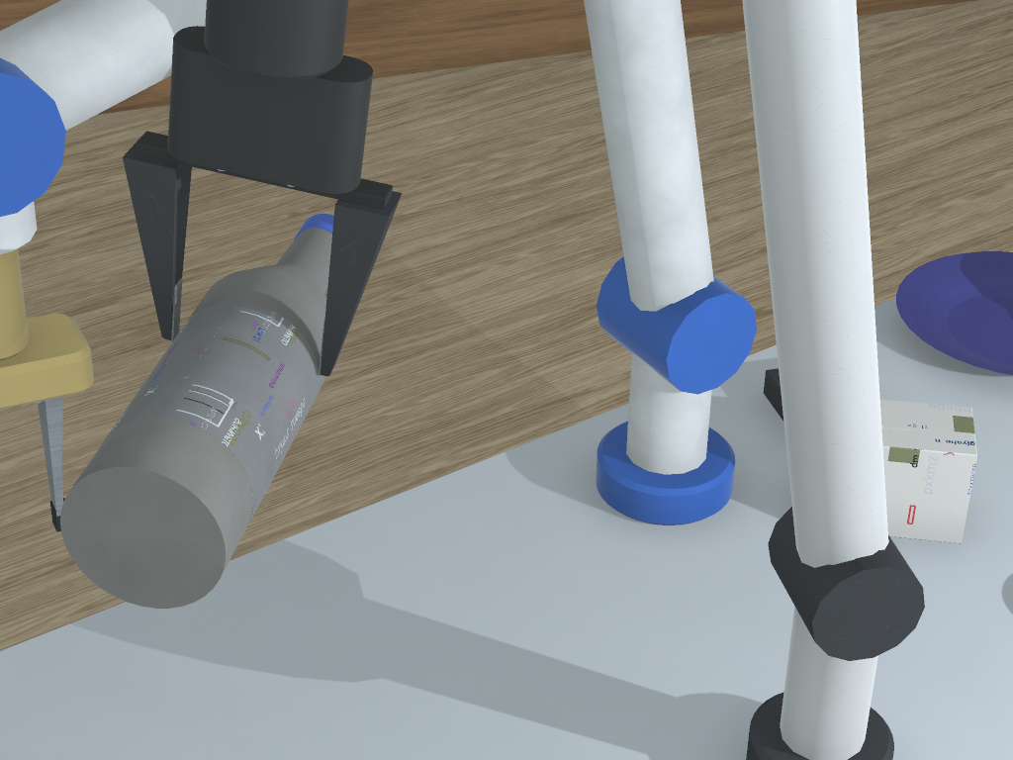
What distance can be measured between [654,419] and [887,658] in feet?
0.816

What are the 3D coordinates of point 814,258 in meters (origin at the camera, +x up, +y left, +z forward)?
(0.062, -0.159, 0.935)

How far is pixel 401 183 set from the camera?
3.417 metres

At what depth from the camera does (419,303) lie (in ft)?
9.982

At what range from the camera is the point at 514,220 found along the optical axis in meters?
3.297

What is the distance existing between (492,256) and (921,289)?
1558 millimetres

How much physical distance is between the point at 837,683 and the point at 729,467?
0.329 m

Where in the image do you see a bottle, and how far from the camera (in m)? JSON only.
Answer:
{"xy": [205, 433], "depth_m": 0.809}

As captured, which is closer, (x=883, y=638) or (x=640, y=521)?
(x=883, y=638)

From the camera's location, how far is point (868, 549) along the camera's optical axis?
1.051 metres

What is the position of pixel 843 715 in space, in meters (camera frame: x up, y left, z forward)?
(-0.207, -0.208, 1.120)

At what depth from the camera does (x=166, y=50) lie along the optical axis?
0.994 m

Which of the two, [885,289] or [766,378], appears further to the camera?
[885,289]

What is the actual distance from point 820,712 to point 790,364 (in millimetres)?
254

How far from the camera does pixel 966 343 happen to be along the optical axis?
1626 mm

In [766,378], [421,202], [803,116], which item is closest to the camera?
[803,116]

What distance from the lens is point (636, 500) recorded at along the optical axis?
1.392 m

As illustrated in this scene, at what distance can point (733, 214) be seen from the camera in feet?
10.913
